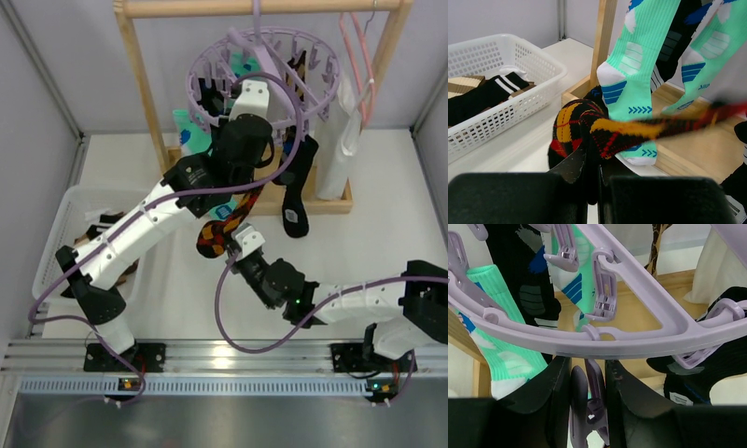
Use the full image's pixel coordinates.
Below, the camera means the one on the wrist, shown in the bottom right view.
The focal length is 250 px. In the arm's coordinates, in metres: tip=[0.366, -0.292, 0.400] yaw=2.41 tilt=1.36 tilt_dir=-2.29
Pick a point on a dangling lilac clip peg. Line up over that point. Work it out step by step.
Dangling lilac clip peg: at (579, 426)
Where the gripper would land: (587, 355)
Gap right in the picture ≈ -0.004 m
Gap up in the picture ≈ -0.039 m
Picture right, in the arm's axes = (cos(yaw), sin(yaw)) = (cos(2.41), sin(2.41)) = (-0.744, 0.668)
Picture up, in the arm's axes = (-sin(yaw), cos(yaw)) = (-0.668, -0.744)
Move = gap right * picture right + gap up * picture up = -0.004 * (-0.744, 0.668) + (-0.039) * (-0.668, -0.744) = (0.029, 0.026) m
Goal = tip + move = (0.366, -0.292) + (0.029, 0.026) = (0.395, -0.266) m
Length of the move = sqrt(0.029^2 + 0.026^2) = 0.039 m
Lined up already (within 0.02 m)? 0.039 >= 0.02, so no
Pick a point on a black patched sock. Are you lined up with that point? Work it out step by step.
Black patched sock: at (515, 265)
Where the gripper would land: (587, 355)
Gap right in the picture ≈ -0.111 m
Gap up in the picture ≈ 0.183 m
Picture right, in the arm's axes = (cos(yaw), sin(yaw)) = (cos(2.41), sin(2.41)) = (-0.744, 0.668)
Picture up, in the arm's axes = (-sin(yaw), cos(yaw)) = (-0.668, -0.744)
Move = gap right * picture right + gap up * picture up = -0.111 * (-0.744, 0.668) + 0.183 * (-0.668, -0.744) = (-0.040, -0.210) m
Goal = tip + move = (0.366, -0.292) + (-0.040, -0.210) = (0.326, -0.502) m
Length of the move = sqrt((-0.040)^2 + (-0.210)^2) = 0.214 m
Lined up (within 0.02 m)? 0.214 >= 0.02, so no
